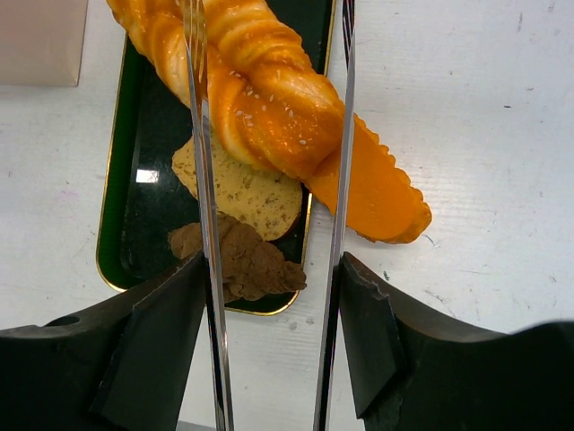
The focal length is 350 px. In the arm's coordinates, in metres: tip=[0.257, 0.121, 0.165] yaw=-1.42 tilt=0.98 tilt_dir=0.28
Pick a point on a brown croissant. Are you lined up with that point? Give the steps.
Brown croissant: at (275, 111)
Where the gripper would land, going straight down: (311, 254)
Gap right in the picture: about -0.012 m
Gap up in the picture: about 0.088 m
Picture right, in the arm's axes = (cos(yaw), sin(yaw)) = (cos(-1.42), sin(-1.42)) = (0.150, -0.989)
Picture up, in the arm's axes = (-sin(yaw), cos(yaw)) = (0.989, 0.150)
Move = gap right * picture right + gap up * picture up = -0.012 * (0.150, -0.989) + 0.088 * (0.989, 0.150) = (0.085, 0.025) m
Target = tip + move = (0.257, 0.121) + (0.085, 0.025) = (0.342, 0.146) m
Distance to move = sqrt(0.085^2 + 0.025^2) = 0.089 m
Lined up (within 0.02 m)? 0.089 >= 0.02, so no
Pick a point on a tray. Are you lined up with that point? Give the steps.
Tray: at (146, 204)
Where the gripper would land, going straight down: (311, 254)
Gap right in the picture: about -0.149 m
Gap up in the picture: about 0.044 m
Picture right, in the arm's axes = (cos(yaw), sin(yaw)) = (cos(-1.42), sin(-1.42)) = (0.150, -0.989)
Picture up, in the arm's axes = (-sin(yaw), cos(yaw)) = (0.989, 0.150)
Move = gap right * picture right + gap up * picture up = -0.149 * (0.150, -0.989) + 0.044 * (0.989, 0.150) = (0.021, 0.154) m
Target = tip + move = (0.257, 0.121) + (0.021, 0.154) = (0.278, 0.275) m
Distance to move = sqrt(0.021^2 + 0.154^2) = 0.155 m
Lined up (within 0.02 m)? 0.155 >= 0.02, so no
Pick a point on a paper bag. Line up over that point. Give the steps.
Paper bag: at (40, 30)
Where the gripper would land, going straight down: (311, 254)
Gap right in the picture: about -0.226 m
Gap up in the picture: about 0.187 m
Picture right, in the arm's axes = (cos(yaw), sin(yaw)) = (cos(-1.42), sin(-1.42)) = (0.150, -0.989)
Picture up, in the arm's axes = (-sin(yaw), cos(yaw)) = (0.989, 0.150)
Move = gap right * picture right + gap up * picture up = -0.226 * (0.150, -0.989) + 0.187 * (0.989, 0.150) = (0.151, 0.252) m
Target = tip + move = (0.257, 0.121) + (0.151, 0.252) = (0.408, 0.373) m
Distance to move = sqrt(0.151^2 + 0.252^2) = 0.294 m
Lined up before the move (within 0.02 m)? 0.294 >= 0.02, so no
